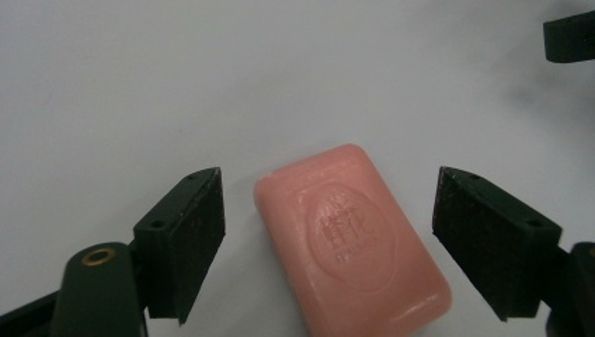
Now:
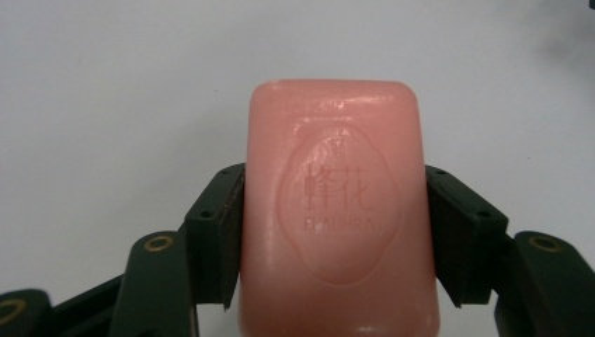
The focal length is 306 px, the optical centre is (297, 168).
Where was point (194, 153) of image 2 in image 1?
[153, 192]
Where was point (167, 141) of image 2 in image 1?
[127, 179]
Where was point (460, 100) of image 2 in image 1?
[429, 143]
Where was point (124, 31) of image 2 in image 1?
[101, 73]
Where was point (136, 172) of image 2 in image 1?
[91, 210]
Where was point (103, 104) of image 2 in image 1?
[68, 141]
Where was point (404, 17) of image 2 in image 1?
[374, 64]
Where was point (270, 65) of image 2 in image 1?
[239, 107]
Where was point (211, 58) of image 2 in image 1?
[182, 99]
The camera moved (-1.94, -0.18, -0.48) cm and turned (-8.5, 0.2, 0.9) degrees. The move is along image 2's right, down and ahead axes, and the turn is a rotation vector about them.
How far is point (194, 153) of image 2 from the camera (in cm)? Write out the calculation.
Same point in image 1: (153, 192)
Lens distortion: small
With the camera's turn undone = (153, 192) rotated by (8.5, -0.2, -0.9) degrees = (152, 149)
Disparity in x = 152 - 194 = -42 px
Pixels from centre = 152 - 297 = -145 px
Depth = (focal length · move right - pixels from centre · move ahead) / disparity = (306 · (-1.94) - (-145) · (-0.48)) / (-42) = (-593.64 - 69.6) / (-42) = -663.24 / (-42) = 15.8 cm
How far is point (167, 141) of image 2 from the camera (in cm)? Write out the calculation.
Same point in image 1: (127, 179)
Lens distortion: small
With the camera's turn undone = (127, 179) rotated by (8.5, -0.2, -0.9) degrees = (125, 136)
Disparity in x = 125 - 167 = -42 px
Pixels from centre = 125 - 297 = -172 px
Depth = (focal length · move right - pixels from centre · move ahead) / disparity = (306 · (-1.94) - (-172) · (-0.48)) / (-42) = (-593.64 - 82.56) / (-42) = -676.2 / (-42) = 16.1 cm
